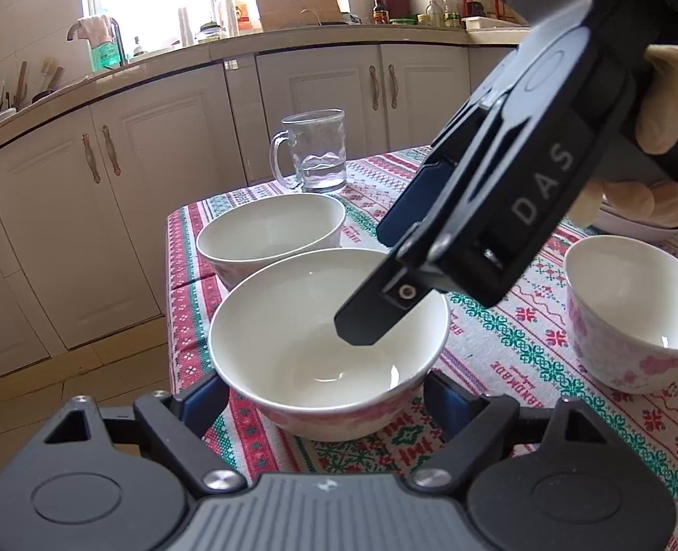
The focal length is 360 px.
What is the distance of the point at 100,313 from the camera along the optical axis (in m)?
0.934

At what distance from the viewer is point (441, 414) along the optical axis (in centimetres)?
11.7

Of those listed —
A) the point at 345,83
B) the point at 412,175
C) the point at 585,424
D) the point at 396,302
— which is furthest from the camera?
the point at 345,83

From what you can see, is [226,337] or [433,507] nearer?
[433,507]

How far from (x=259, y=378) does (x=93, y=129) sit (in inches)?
35.86

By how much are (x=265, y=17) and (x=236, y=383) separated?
1.455m

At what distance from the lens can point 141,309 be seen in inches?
39.17

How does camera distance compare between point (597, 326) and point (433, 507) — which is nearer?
point (433, 507)

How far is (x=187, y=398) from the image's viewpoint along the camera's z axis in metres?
0.104

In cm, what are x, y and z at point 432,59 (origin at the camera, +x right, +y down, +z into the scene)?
(31.6, -72.0, 101.0)

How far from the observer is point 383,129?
107.4 centimetres

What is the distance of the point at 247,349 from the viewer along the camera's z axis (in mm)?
168

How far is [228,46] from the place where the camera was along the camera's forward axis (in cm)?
73.8

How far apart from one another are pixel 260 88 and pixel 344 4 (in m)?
0.821

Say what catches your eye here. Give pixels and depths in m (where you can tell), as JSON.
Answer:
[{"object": "small floral bowl", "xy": [639, 313]}, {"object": "patterned tablecloth", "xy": [499, 351], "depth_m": 0.195}, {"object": "glass mug", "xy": [314, 154]}, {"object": "plate", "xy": [639, 228]}]

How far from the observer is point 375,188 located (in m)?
0.438

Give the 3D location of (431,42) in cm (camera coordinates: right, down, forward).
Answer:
(30.2, -75.1, 94.5)

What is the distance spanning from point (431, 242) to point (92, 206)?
1.003m
